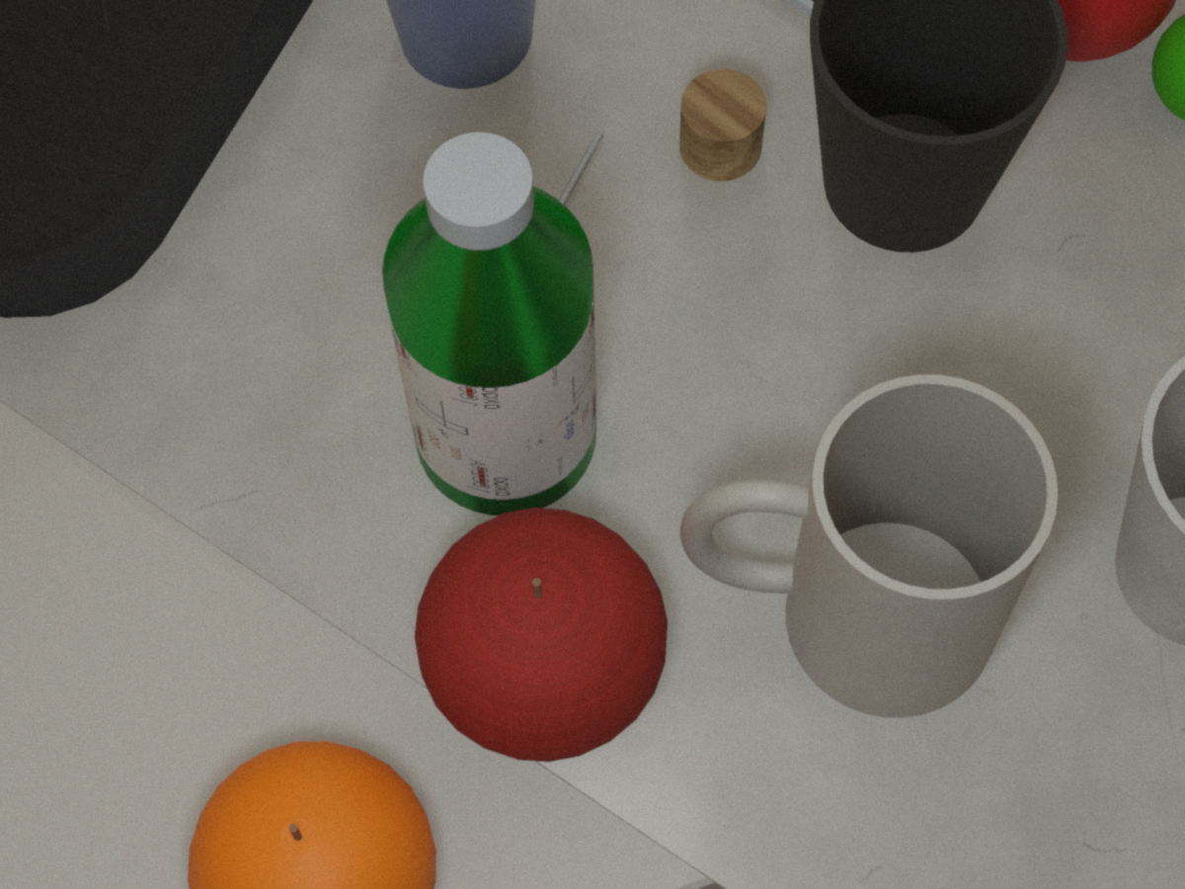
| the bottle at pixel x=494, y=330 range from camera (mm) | 633 |
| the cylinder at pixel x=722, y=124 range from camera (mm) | 777 |
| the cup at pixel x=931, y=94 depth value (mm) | 793 |
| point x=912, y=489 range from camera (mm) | 712 |
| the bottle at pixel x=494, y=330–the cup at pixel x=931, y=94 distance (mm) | 239 |
